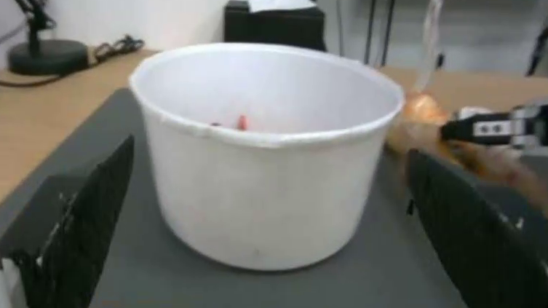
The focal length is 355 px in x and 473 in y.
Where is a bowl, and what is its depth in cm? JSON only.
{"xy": [267, 159], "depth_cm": 21.7}
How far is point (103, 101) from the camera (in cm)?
53.1
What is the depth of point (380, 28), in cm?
278.4
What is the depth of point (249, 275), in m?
0.268
